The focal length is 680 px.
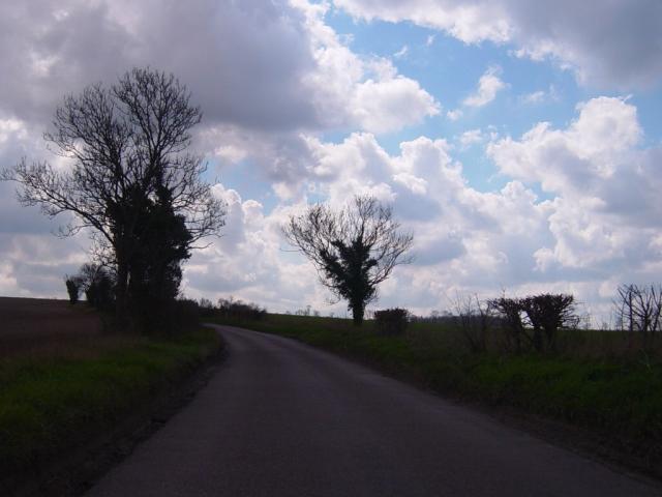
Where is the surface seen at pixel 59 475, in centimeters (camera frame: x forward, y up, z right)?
(832, -276, -330)

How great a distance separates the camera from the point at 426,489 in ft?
24.6

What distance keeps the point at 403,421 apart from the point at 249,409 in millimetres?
3219

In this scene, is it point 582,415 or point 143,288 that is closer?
point 582,415

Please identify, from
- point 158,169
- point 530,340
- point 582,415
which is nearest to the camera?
point 582,415

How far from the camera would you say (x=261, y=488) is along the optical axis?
7445 mm

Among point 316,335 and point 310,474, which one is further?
point 316,335

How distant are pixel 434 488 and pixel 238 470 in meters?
2.38

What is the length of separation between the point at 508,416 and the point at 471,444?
3772 mm

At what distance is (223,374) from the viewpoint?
73.2 feet

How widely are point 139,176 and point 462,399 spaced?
2008 centimetres

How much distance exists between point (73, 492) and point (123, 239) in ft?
79.8

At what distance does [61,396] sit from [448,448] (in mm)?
5995

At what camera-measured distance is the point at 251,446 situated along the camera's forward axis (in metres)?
9.79

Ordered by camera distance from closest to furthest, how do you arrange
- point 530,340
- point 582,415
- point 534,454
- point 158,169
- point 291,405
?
point 534,454 → point 582,415 → point 291,405 → point 530,340 → point 158,169

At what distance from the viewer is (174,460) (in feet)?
29.2

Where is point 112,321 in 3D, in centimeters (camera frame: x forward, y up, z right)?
(3136, -334, -1003)

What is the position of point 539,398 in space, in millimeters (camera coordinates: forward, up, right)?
(13977, -3053, 4257)

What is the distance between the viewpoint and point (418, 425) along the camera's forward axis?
476 inches

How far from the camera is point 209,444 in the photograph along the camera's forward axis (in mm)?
9984

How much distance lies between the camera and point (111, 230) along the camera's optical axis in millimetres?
30984

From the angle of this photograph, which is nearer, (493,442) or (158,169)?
(493,442)

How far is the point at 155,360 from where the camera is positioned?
18.7m
